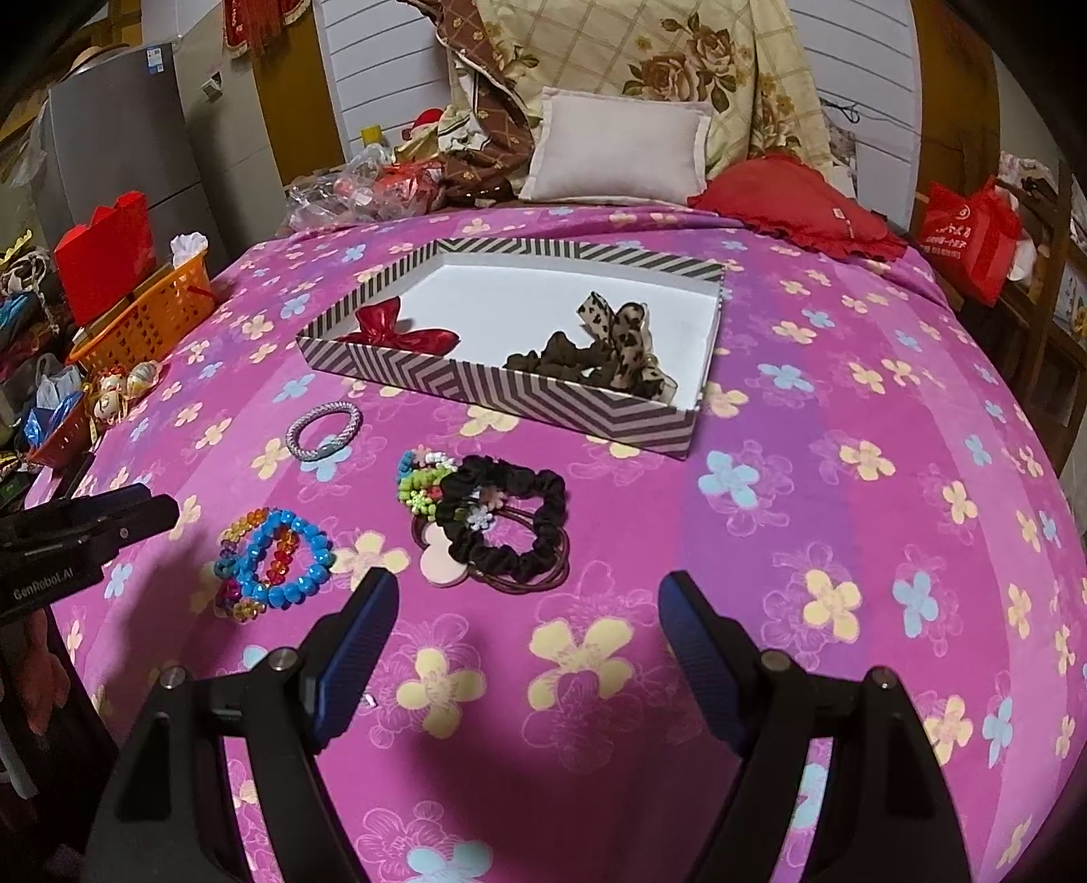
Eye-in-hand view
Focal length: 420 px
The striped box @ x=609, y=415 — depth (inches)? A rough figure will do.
9 in
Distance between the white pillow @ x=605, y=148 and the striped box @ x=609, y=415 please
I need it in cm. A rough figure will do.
83 cm
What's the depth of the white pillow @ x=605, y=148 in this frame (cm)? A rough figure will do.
70 cm
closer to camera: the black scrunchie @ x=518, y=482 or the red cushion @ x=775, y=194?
the black scrunchie
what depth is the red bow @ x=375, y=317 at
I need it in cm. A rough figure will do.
33 cm
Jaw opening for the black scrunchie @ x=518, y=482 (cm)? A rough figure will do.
6 cm
